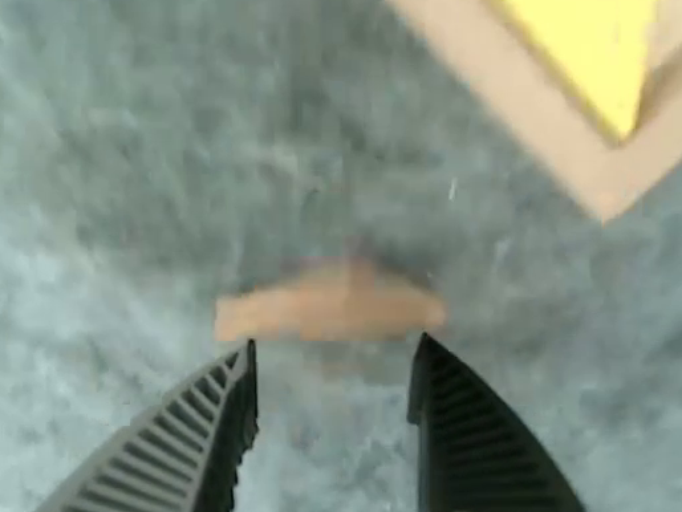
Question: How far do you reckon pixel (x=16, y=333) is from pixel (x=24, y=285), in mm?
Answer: 12 mm

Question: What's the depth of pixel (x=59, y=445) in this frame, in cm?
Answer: 13.6 cm

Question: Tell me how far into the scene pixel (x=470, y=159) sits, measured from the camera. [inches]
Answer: 4.3 in

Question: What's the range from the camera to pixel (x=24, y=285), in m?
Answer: 0.120 m

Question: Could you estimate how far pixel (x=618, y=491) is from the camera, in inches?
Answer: 5.7 in

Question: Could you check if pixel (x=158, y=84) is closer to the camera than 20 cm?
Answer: yes

